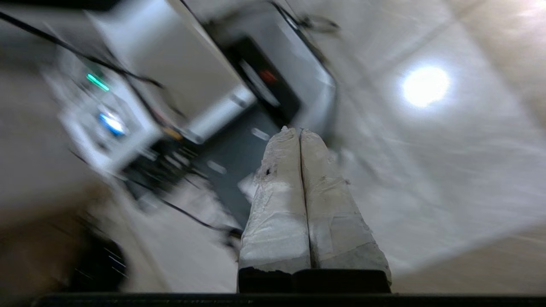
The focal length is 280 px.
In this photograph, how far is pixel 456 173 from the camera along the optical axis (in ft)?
1.934

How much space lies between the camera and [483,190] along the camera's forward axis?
0.581 m
